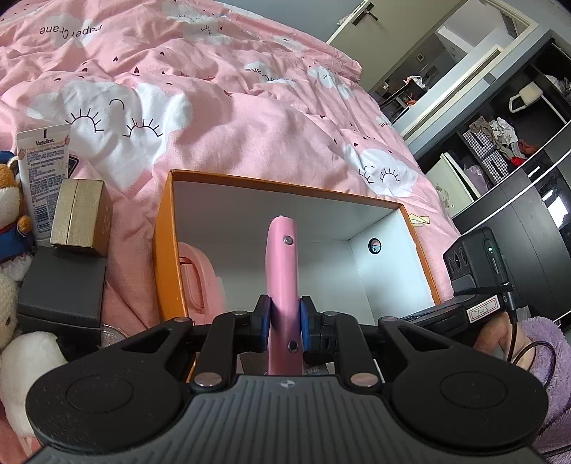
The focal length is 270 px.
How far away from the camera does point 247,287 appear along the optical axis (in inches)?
11.61

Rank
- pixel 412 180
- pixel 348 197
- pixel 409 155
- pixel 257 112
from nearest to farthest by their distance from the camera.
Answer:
pixel 348 197
pixel 257 112
pixel 412 180
pixel 409 155

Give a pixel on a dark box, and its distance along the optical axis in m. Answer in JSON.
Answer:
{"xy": [62, 286], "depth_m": 0.150}

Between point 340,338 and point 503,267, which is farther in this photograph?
point 503,267

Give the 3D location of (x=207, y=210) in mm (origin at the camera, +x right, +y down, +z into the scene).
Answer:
(-72, -26, 235)

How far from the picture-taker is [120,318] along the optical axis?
0.201 meters

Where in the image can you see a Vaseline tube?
[45, 171]

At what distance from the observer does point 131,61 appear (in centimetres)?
34.8

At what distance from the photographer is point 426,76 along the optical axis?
3.957 metres

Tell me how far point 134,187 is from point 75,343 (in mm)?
198

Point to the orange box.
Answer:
(162, 228)

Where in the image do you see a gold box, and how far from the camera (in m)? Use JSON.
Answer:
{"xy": [80, 218], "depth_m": 0.170}

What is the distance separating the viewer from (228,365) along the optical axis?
6.6 centimetres

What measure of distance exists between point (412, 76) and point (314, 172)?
16.177 feet

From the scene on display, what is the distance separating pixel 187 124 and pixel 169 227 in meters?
0.193

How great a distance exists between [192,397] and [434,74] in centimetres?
595.3

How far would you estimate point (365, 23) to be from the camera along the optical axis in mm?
1553

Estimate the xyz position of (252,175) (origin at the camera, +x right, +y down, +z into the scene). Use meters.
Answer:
(-0.041, -0.076, 0.315)

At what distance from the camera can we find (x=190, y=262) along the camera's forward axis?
0.683ft

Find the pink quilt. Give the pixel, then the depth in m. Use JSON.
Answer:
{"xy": [250, 118], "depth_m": 0.386}

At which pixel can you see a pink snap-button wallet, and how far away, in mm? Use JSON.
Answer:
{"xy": [283, 271], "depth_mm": 151}

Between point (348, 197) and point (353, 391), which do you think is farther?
point (348, 197)

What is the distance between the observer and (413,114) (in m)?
2.936
